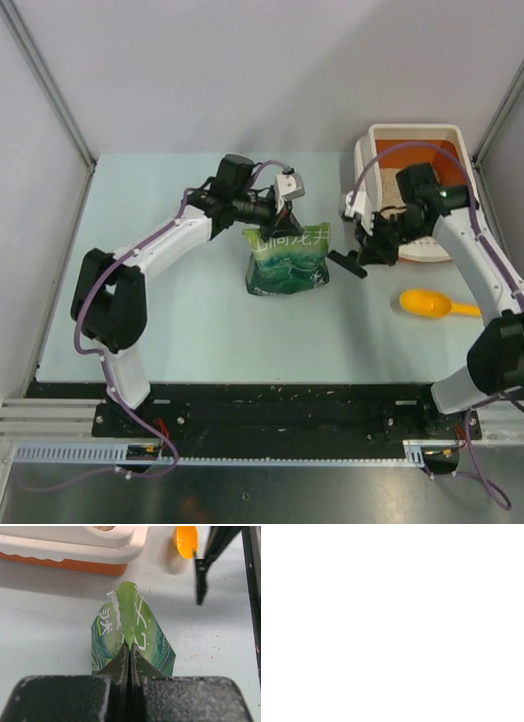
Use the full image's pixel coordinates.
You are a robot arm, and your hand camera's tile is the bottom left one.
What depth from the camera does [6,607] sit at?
1.151ft

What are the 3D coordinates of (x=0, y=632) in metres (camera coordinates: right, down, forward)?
(-0.280, 0.014, 0.336)

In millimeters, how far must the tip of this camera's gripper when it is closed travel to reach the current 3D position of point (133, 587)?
65

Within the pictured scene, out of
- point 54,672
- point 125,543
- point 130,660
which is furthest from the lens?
point 54,672

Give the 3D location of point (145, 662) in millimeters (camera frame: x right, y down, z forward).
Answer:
(8, 23, 100)

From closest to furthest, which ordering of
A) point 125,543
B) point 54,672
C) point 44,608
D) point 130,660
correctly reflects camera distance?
point 130,660 → point 125,543 → point 54,672 → point 44,608

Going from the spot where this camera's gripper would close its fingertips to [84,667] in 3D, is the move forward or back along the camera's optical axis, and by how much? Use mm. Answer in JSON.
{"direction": "forward", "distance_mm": 175}

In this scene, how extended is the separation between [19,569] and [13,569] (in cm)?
1.5

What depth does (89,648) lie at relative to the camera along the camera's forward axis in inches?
13.21

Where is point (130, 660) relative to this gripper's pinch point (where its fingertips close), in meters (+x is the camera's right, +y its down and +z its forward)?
(0.001, 0.005, -0.044)

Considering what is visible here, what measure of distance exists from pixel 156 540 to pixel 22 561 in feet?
1.112

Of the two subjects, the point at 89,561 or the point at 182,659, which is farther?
the point at 182,659

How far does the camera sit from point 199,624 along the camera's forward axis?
0.357 m

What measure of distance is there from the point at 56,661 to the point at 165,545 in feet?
1.258

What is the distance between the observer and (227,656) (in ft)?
1.113

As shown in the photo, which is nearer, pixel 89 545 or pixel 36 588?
pixel 89 545

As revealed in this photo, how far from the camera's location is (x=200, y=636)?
35.0 cm

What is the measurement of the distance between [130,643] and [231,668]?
11.47 inches

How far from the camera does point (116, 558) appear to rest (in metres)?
0.281

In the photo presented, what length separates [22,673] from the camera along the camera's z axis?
316 millimetres

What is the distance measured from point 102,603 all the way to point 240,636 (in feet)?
1.050

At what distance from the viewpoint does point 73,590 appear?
1.219 feet

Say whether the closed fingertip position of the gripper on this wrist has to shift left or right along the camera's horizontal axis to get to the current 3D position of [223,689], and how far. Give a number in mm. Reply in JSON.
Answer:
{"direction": "right", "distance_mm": 21}

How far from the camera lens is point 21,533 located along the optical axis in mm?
271

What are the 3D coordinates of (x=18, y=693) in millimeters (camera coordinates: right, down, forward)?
(-23, 14, 33)

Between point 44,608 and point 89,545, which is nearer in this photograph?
point 89,545

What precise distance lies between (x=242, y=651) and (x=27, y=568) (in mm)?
530
